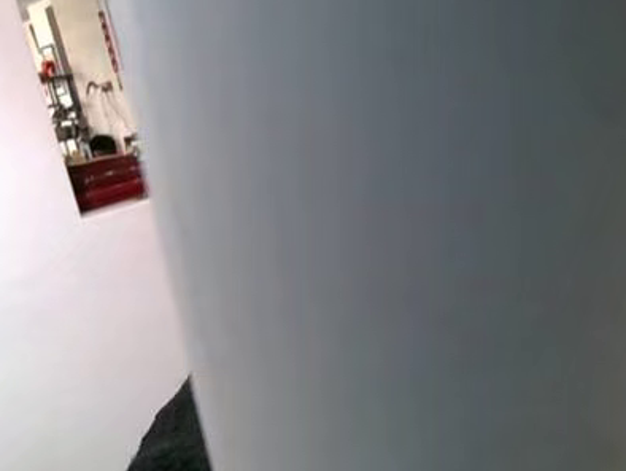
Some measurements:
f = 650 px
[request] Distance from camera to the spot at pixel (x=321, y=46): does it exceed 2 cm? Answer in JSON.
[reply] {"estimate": true}
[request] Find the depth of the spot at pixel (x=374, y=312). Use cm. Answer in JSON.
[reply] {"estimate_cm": 5.2}
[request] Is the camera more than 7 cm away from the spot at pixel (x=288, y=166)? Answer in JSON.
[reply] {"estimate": false}
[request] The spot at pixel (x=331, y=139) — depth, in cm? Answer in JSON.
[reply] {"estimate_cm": 4.9}
